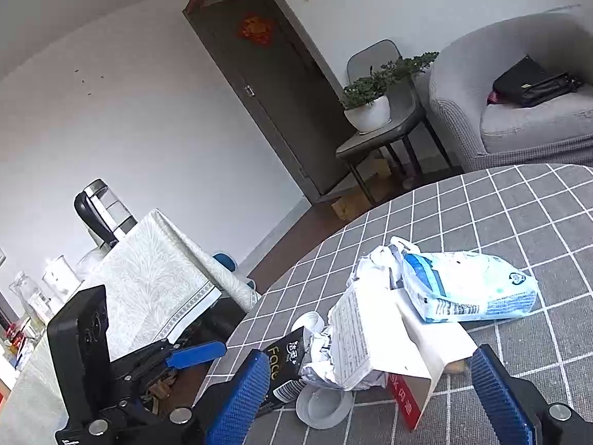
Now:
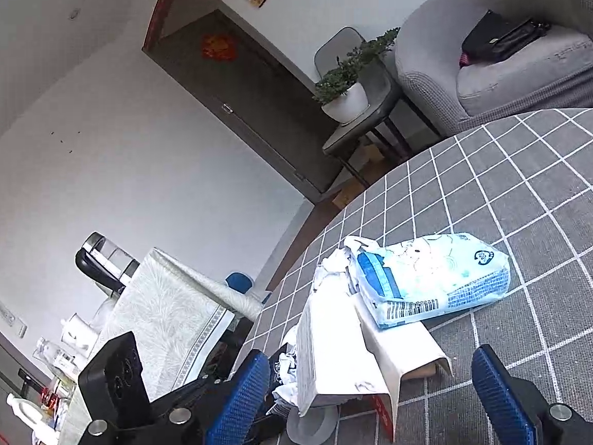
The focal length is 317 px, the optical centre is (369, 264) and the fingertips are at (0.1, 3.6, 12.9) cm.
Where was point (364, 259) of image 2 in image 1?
[413, 259]
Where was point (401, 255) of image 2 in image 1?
[446, 263]
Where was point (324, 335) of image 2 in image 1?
[368, 319]
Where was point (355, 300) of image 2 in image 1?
[396, 295]
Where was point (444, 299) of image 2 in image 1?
[484, 306]
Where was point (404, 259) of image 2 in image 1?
[449, 266]
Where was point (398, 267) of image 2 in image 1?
[445, 272]
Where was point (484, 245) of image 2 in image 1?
[515, 269]
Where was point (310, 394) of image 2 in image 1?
[361, 370]
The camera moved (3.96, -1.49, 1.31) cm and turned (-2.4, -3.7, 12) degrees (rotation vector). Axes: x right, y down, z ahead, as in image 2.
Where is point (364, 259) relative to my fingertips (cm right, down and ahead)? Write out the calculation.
In image 1: (413, 259)
Lens distortion: small
Without the rotation = (413, 259) rotated by (2.4, 3.7, -12) degrees = (431, 234)
Parallax in x = 431 - 364 = 67 px
Pixels from centre = 431 - 369 = 62 px
Depth = (focal length * move right - pixels from centre * move ahead) / parallax = (317 * 3.96 - 62 * 1.31) / 67 = (1255.32 - 81.22) / 67 = 1174.1 / 67 = 17.5 cm
Right of the camera = (x - centre x) * depth / focal length = (364 - 369) * 17.5 / 317 = -0.3 cm
Down from the camera = (y - centre y) * depth / focal length = (259 - 264) * 17.5 / 317 = -0.3 cm
From the fingertips = (right, down, depth) - fingertips = (-0.3, -0.3, 17.5) - (0.1, 3.6, 12.9) = (-0.4, -3.9, 4.6) cm
Is that point where the fingertips would close? no
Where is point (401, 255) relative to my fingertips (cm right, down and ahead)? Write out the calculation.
In image 1: (446, 263)
Lens distortion: small
Without the rotation = (446, 263) rotated by (2.4, 3.7, -12) degrees = (465, 231)
Parallax in x = 465 - 401 = 64 px
Pixels from centre = 465 - 369 = 96 px
Depth = (focal length * move right - pixels from centre * move ahead) / parallax = (317 * 3.96 - 96 * 1.31) / 64 = (1255.32 - 125.76) / 64 = 1129.56 / 64 = 17.6 cm
Right of the camera = (x - centre x) * depth / focal length = (401 - 369) * 17.6 / 317 = 1.8 cm
Down from the camera = (y - centre y) * depth / focal length = (255 - 264) * 17.6 / 317 = -0.5 cm
From the fingertips = (right, down, depth) - fingertips = (1.8, -0.5, 17.6) - (0.1, 3.6, 12.9) = (1.7, -4.1, 4.7) cm
Is that point where the fingertips would close? no
